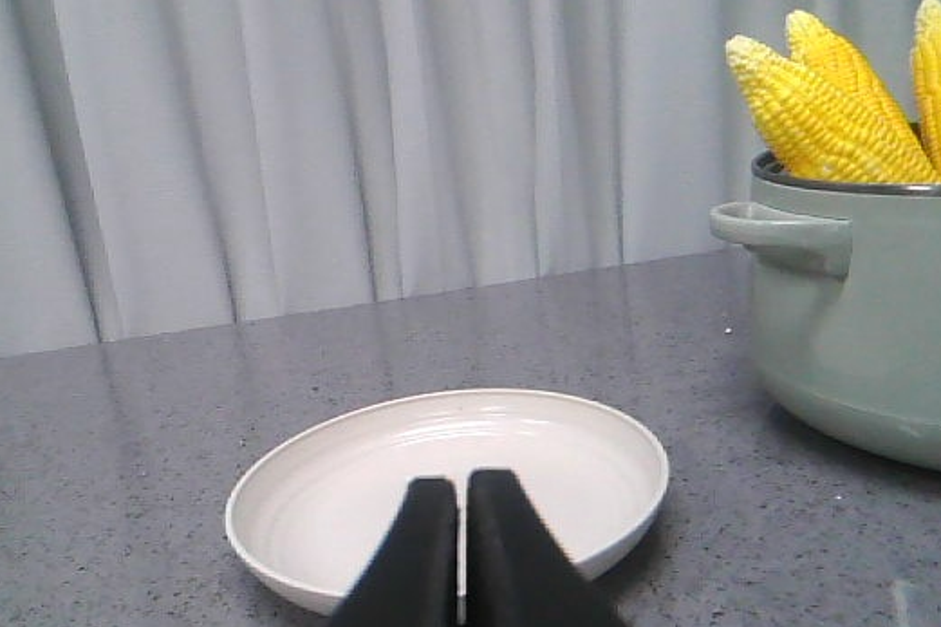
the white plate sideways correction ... left: 6.5 centimeters
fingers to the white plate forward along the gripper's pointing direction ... 25.7 centimeters
